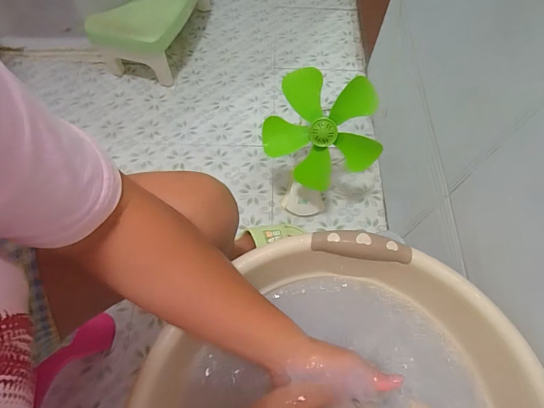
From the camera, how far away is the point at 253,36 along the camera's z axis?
3.816 ft

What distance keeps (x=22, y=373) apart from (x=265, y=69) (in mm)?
1025

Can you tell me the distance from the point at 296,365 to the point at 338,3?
1.28m

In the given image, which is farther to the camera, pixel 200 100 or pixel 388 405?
pixel 200 100

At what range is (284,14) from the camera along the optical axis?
1.21 meters

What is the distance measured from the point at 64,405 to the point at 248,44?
3.555 ft

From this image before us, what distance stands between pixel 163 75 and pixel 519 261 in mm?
1139

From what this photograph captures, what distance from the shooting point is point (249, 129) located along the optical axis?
3.255 ft

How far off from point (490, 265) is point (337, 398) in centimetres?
79.1

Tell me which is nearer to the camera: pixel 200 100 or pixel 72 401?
pixel 72 401

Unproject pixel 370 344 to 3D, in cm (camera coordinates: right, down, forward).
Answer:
(11.7, 16.7, 39.6)

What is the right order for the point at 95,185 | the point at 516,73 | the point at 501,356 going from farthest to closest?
1. the point at 516,73
2. the point at 501,356
3. the point at 95,185

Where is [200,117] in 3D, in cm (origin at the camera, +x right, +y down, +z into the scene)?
(-21.2, -25.6, 103.1)

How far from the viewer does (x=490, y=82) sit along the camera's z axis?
0.86m

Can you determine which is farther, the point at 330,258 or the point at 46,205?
the point at 330,258

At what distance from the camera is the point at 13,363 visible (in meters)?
0.22

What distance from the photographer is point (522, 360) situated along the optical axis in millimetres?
351

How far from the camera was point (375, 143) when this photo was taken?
666 mm

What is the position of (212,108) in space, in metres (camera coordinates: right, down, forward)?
(-0.177, -0.285, 1.035)

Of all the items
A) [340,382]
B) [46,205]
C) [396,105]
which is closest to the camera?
[46,205]

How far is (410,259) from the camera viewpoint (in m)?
0.38

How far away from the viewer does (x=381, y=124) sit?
39.28 inches

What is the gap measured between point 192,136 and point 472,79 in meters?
0.79
